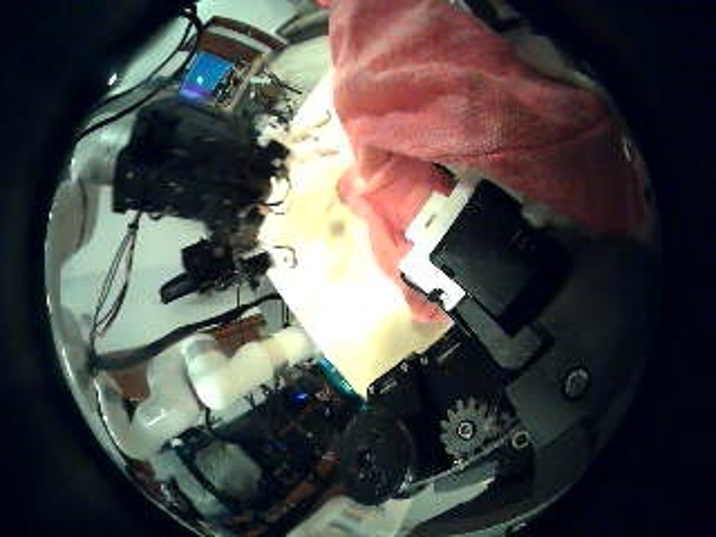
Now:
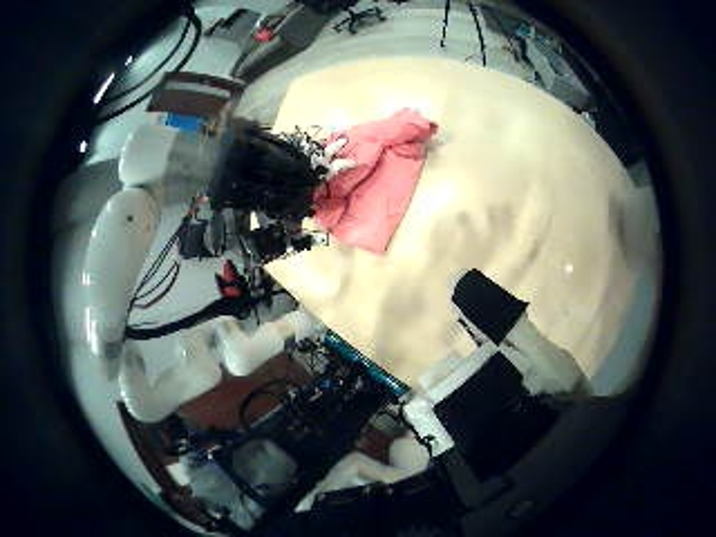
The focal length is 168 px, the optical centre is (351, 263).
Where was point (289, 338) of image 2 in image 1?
[280, 364]
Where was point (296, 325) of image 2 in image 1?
[289, 346]
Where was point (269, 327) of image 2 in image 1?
[258, 353]
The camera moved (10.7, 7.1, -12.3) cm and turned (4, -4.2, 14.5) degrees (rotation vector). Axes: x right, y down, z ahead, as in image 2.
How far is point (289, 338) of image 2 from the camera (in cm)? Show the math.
In image 1: (280, 364)
Lens distortion: too large to triangulate
Depth ≈ 43.7 cm
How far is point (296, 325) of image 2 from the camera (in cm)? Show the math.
In image 1: (289, 346)
Lens distortion: too large to triangulate
Depth ≈ 46.5 cm
